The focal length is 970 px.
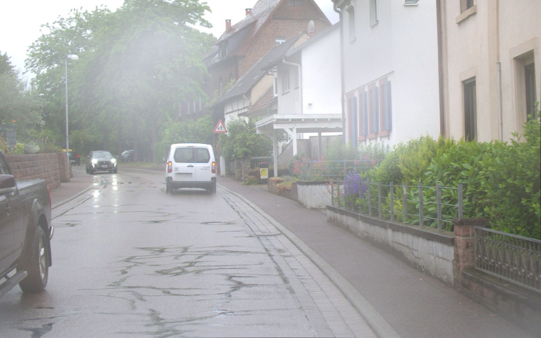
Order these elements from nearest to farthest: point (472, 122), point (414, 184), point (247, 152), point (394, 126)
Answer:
point (414, 184) → point (472, 122) → point (394, 126) → point (247, 152)

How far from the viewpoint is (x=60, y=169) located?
38.5m

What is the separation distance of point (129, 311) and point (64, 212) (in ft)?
52.9

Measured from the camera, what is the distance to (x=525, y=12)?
14759 millimetres

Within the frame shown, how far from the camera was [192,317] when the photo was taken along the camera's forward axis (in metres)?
9.02

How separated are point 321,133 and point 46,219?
99.0ft

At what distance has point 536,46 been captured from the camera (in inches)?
560

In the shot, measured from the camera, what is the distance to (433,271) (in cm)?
1098

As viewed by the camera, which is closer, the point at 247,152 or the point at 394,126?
the point at 394,126

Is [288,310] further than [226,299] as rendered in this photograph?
No

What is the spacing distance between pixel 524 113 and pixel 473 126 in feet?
12.3

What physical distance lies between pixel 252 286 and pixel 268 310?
1.84m

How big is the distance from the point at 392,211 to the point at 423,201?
53.3 inches

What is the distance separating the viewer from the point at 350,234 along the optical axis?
17.2 m

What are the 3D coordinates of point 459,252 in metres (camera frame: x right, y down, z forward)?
(1.94, 0.87, 9.80)

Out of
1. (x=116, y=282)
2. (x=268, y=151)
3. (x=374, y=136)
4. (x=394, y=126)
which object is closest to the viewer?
(x=116, y=282)

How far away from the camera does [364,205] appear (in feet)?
53.7

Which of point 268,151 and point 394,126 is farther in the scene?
point 268,151

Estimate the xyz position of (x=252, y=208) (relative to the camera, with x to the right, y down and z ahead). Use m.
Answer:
(-0.45, 1.17, 26.88)

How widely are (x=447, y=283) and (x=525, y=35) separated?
18.9ft

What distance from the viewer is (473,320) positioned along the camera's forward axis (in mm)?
8445

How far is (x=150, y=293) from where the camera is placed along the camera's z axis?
10.5 m

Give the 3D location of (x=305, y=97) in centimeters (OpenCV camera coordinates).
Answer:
(176, -329, 4684)
